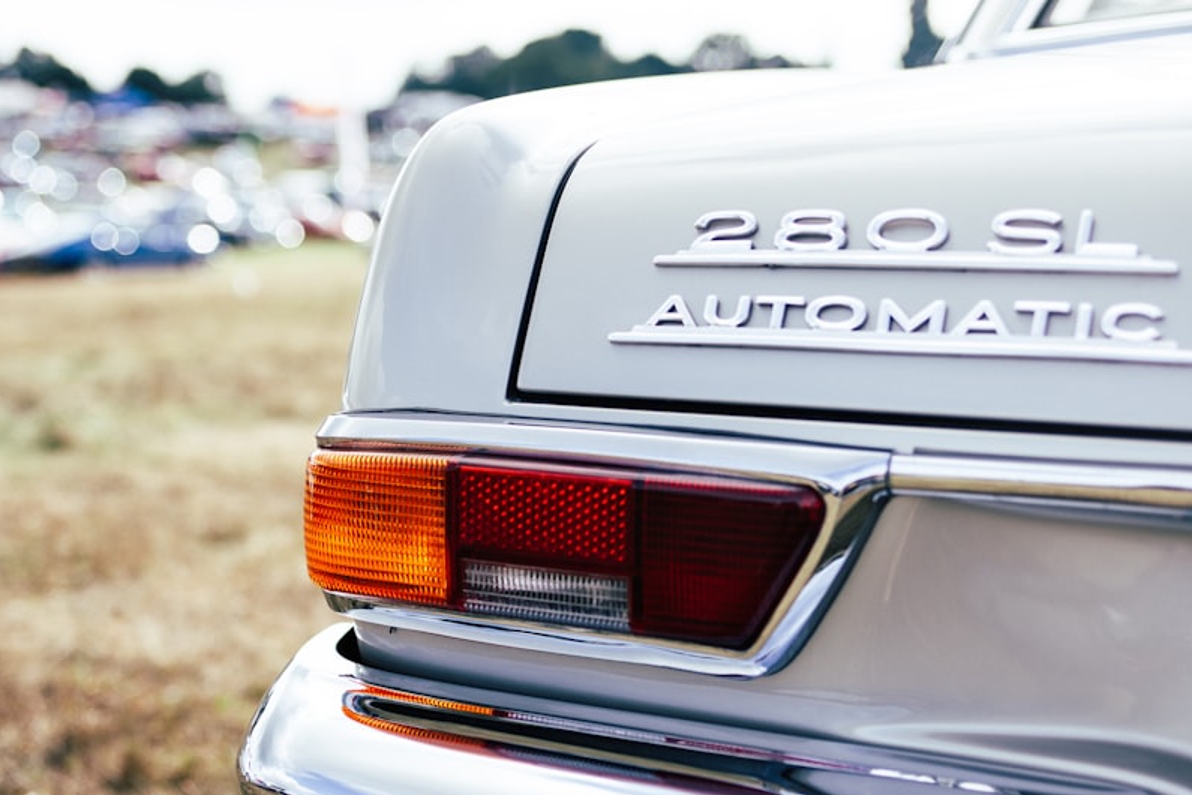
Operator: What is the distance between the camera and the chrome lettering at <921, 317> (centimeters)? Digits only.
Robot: 70.0
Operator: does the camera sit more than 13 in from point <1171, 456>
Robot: yep
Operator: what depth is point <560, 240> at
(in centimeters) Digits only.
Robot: 77.6
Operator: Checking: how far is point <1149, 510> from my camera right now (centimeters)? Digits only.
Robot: 66.0
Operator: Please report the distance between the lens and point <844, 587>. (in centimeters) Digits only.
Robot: 72.4
